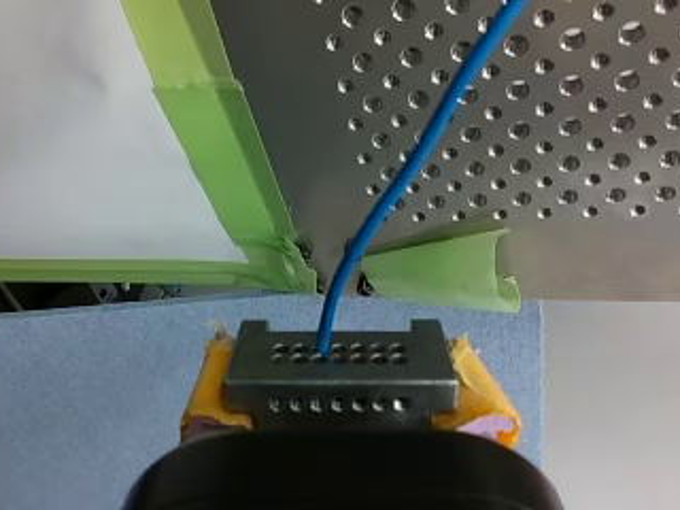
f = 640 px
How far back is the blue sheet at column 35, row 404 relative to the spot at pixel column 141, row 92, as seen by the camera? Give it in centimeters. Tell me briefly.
Looks like 18.6cm.
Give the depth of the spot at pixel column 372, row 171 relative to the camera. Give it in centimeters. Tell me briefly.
It's roughly 31.4cm from the lens.
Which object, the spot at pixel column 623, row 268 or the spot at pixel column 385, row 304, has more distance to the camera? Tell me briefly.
The spot at pixel column 385, row 304.
